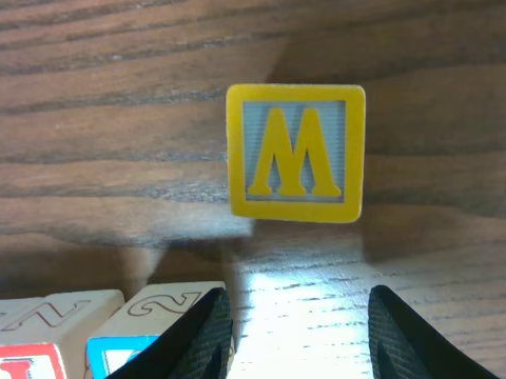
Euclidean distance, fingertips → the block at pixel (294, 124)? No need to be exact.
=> approx. 2 in
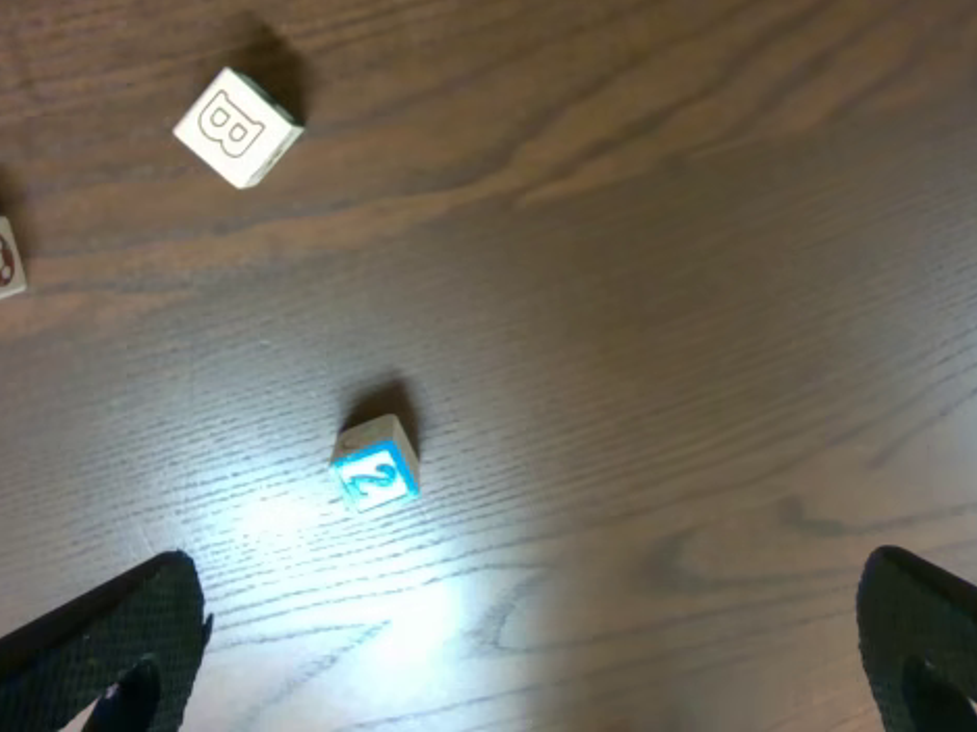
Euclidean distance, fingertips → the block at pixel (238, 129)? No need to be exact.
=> approx. 8 in
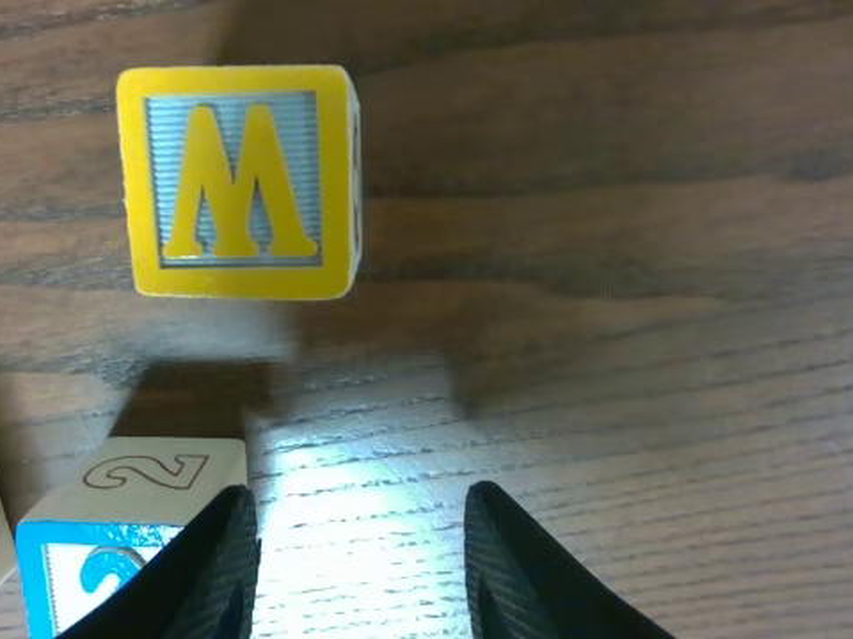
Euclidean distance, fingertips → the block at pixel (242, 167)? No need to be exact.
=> approx. 2 in
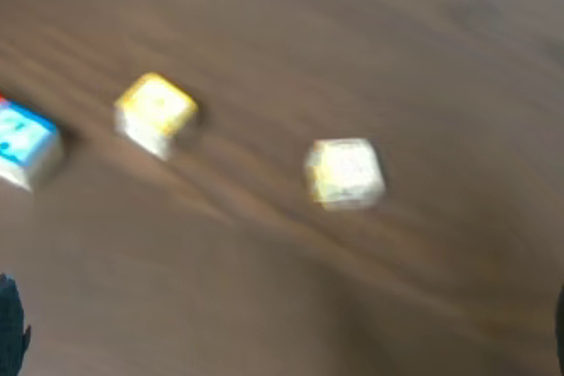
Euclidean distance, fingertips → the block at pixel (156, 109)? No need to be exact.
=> approx. 9 in
